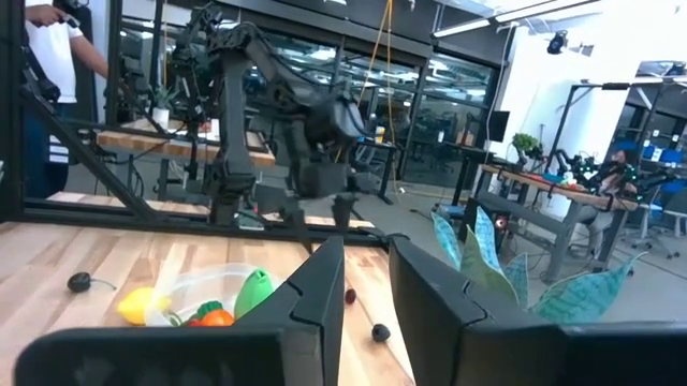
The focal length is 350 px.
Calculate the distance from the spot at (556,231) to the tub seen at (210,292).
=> 3.125 m or so.
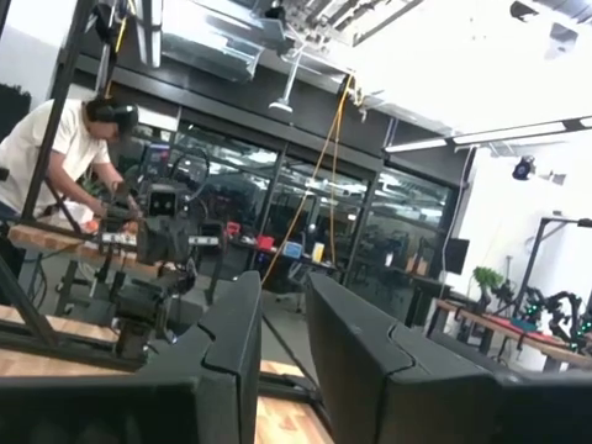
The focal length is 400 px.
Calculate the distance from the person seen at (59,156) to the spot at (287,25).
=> 2.484 m or so.
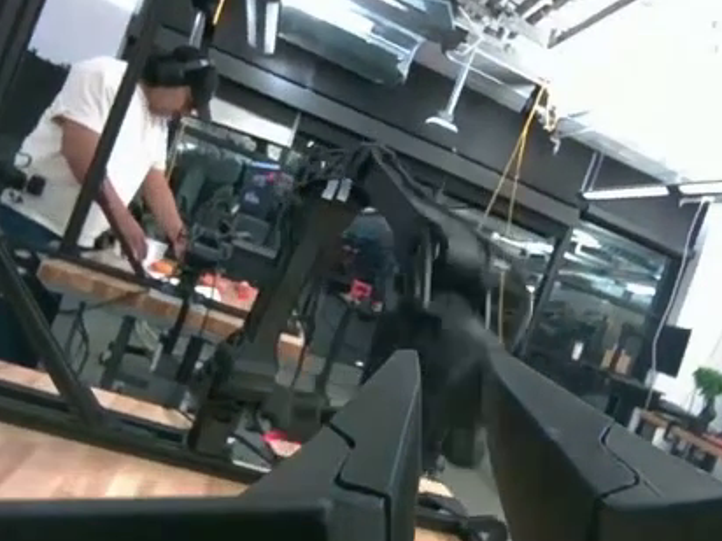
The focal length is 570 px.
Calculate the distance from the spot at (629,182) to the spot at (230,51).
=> 3.533 m or so.
